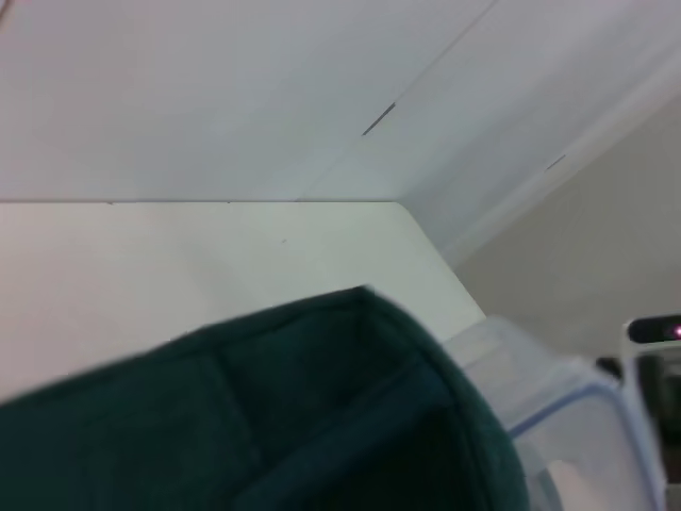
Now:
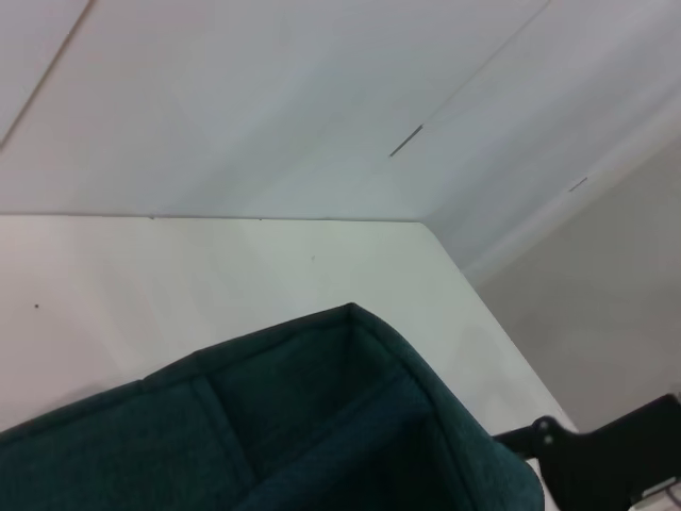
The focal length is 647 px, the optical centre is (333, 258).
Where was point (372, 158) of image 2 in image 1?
[344, 137]
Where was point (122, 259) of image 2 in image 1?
[76, 247]
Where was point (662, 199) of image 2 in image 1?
[638, 177]
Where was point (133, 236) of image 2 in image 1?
[88, 222]
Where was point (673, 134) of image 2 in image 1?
[650, 111]
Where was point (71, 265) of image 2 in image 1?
[19, 255]
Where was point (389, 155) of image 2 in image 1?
[361, 135]
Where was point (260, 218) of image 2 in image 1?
[226, 201]
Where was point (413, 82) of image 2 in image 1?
[384, 58]
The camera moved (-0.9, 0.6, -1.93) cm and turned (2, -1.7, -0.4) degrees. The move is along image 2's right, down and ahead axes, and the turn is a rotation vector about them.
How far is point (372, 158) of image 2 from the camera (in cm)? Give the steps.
Match in image 1: (344, 137)
Lens distortion: small
With the camera's turn undone = (344, 137) rotated by (-2, 1.7, 0.4) degrees = (364, 160)
Disparity in x = 364 - 372 = -8 px, too small to triangulate
Estimated depth ≈ 62.2 cm
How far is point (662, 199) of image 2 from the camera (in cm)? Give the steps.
Match in image 1: (638, 177)
Lens distortion: small
With the camera's turn undone = (638, 177) rotated by (-2, 1.7, 0.4) degrees = (661, 201)
Disparity in y = 201 - 199 = 2 px, too small to triangulate
Estimated depth ≈ 133.6 cm
